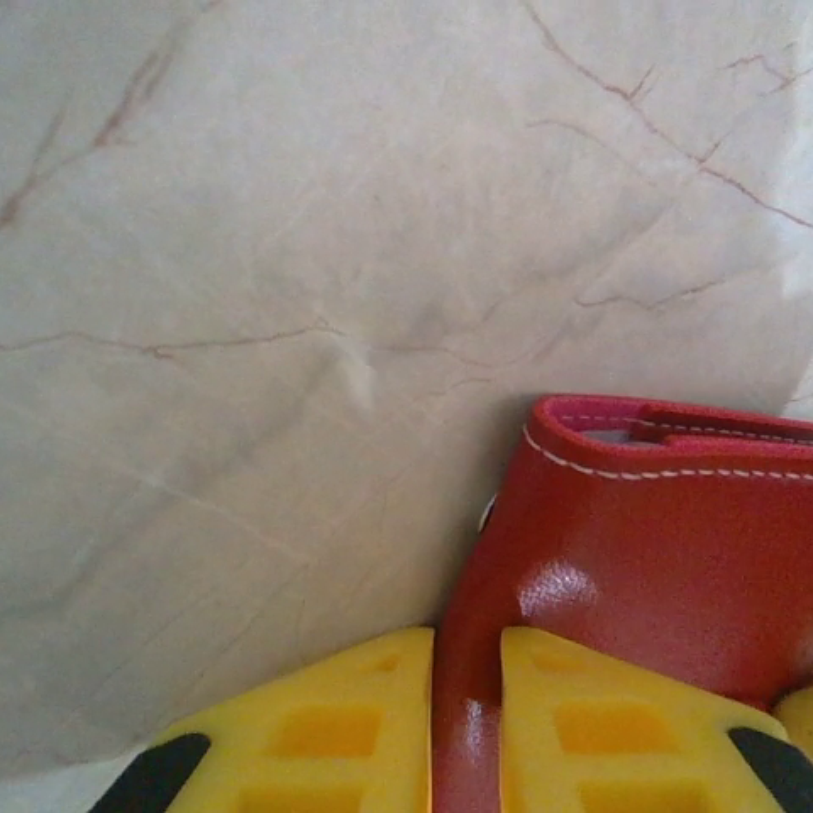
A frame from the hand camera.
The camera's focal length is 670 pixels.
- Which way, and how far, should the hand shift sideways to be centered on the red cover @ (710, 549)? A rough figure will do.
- right 3cm
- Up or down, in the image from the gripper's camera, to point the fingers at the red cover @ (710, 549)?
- up
